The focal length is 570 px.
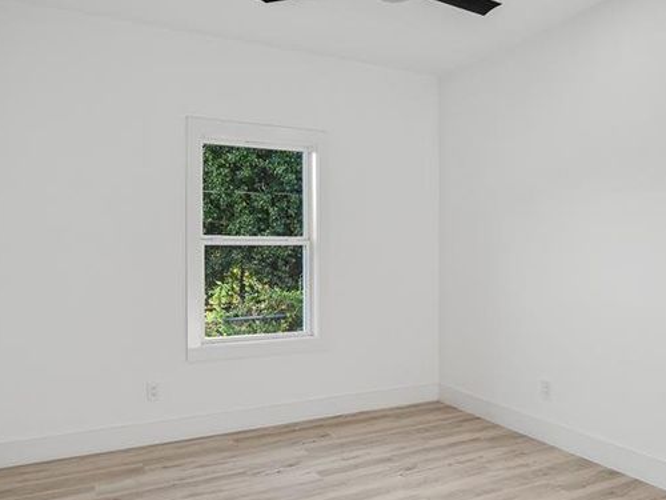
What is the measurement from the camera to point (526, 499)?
2.95 m

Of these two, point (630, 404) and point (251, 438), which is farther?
point (251, 438)

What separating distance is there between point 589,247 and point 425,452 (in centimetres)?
166

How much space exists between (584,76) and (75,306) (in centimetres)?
351

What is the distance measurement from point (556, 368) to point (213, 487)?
7.50 feet

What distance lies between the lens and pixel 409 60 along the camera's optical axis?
449cm

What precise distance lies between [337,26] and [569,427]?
3.03 m

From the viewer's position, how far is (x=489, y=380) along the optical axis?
431 cm

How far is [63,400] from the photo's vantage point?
140 inches

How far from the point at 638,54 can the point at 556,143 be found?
0.73 meters

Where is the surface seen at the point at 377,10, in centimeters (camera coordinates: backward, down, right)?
(-356, -151, 28)

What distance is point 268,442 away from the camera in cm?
382

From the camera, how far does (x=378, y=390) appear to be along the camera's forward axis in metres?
4.58

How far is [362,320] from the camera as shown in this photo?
4535 mm

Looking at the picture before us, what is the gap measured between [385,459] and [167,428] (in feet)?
4.81

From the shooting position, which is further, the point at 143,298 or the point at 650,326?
the point at 143,298

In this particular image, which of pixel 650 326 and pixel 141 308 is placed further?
pixel 141 308

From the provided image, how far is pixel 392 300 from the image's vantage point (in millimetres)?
4670

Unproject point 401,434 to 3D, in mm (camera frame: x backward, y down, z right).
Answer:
(-3972, 1284, 480)

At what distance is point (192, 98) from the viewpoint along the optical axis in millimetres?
3924

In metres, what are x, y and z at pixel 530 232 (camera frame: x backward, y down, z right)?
(-3.98, -0.12, 1.39)
